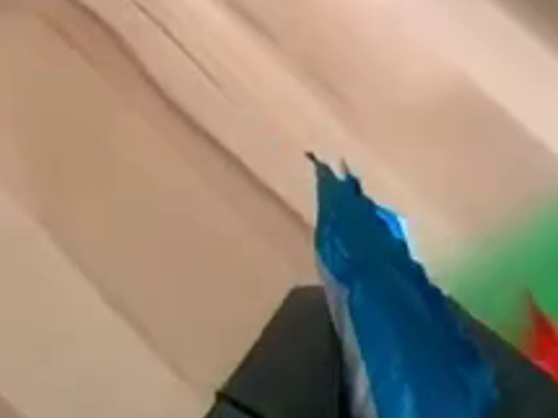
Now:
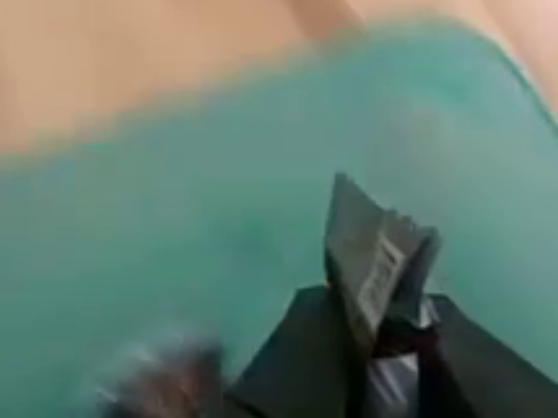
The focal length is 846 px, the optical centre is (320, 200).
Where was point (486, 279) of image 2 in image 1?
out of view
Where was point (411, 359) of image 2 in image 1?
on the gripper
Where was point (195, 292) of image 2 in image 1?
out of view
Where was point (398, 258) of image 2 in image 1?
moved
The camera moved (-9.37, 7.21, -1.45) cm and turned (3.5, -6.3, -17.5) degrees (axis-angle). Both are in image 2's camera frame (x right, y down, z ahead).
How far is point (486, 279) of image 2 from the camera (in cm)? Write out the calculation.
Match in image 1: out of view, so can't triangulate
Depth ≈ 20.3 cm
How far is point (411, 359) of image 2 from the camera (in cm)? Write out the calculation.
Match in image 1: it moves with the camera, so can't triangulate
Depth ≈ 9.1 cm
